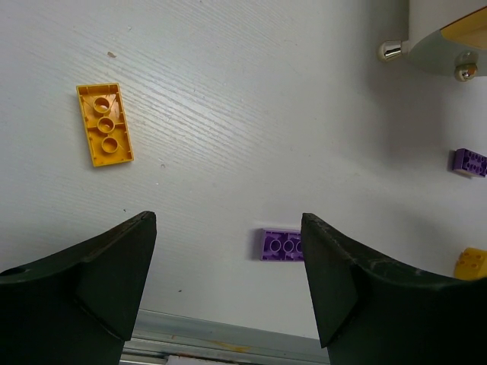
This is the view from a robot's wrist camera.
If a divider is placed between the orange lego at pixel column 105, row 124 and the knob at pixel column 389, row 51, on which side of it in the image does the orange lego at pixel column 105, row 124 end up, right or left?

left

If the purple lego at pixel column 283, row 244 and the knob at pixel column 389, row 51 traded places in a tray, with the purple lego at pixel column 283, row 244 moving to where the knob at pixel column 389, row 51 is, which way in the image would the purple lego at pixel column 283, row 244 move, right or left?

right

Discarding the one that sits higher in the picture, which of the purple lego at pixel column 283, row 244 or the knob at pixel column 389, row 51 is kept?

the purple lego

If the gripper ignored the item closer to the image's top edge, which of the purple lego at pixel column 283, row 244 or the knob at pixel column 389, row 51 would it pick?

the purple lego

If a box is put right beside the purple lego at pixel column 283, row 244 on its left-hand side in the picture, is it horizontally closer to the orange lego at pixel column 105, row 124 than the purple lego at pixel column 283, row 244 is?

yes

